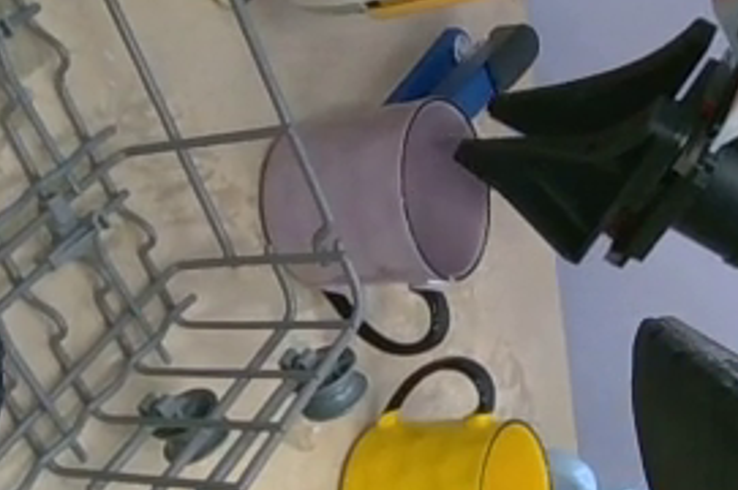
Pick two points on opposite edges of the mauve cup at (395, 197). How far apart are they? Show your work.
Actual span ≈ 11.3 cm
Edges: (262, 217), (483, 185)
Apparent span = √((483 − 262)² + (217 − 185)²) = 223 px
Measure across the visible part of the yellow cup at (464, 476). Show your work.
Actual span ≈ 11.1 cm
Edges: (344, 476), (551, 476)
Apparent span = 551 − 344 = 207 px
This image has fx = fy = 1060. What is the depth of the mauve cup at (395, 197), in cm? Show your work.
Depth = focal length × actual span ÷ apparent span = 1060 × 11.3 ÷ 223 = 53.7 cm
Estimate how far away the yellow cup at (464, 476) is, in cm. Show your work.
Depth = focal length × actual span ÷ apparent span = 1060 × 11.1 ÷ 207 = 56.8 cm
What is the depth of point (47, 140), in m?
0.41
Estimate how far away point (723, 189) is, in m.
0.45
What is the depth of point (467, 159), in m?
0.52
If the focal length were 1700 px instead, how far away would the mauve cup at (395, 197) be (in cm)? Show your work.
Depth = focal length × actual span ÷ apparent span = 1700 × 11.3 ÷ 223 = 86.1 cm
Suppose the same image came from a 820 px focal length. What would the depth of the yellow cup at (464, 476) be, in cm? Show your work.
Depth = focal length × actual span ÷ apparent span = 820 × 11.1 ÷ 207 = 44.0 cm
